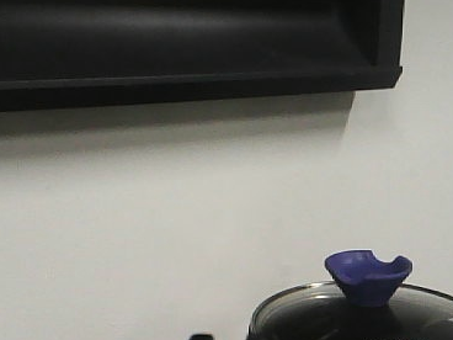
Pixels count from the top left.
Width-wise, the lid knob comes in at 1.9 in.
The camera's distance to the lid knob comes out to 16.3 in.
